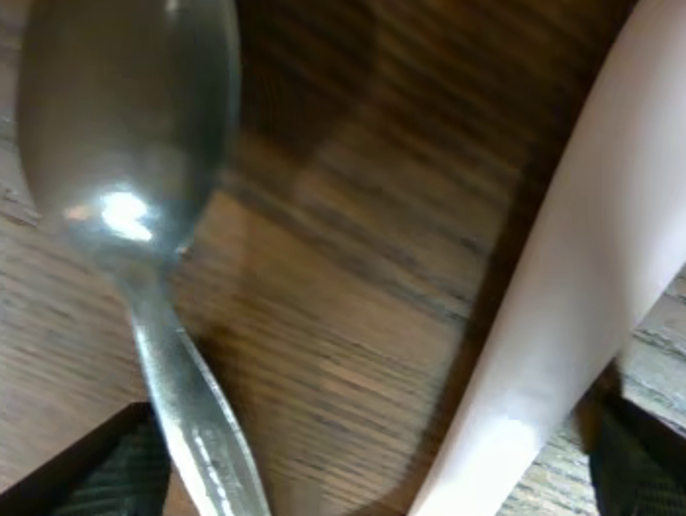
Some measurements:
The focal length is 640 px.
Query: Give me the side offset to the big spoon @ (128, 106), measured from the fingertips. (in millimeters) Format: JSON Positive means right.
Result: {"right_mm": -24}
